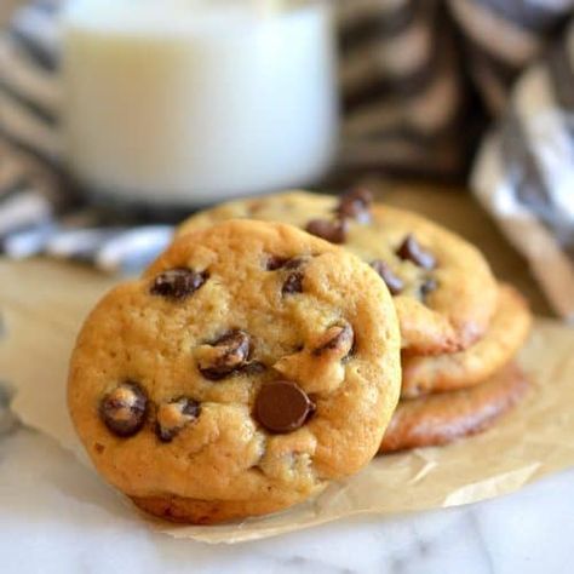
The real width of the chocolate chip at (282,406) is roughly 1.1cm.
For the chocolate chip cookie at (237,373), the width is 6.4cm.
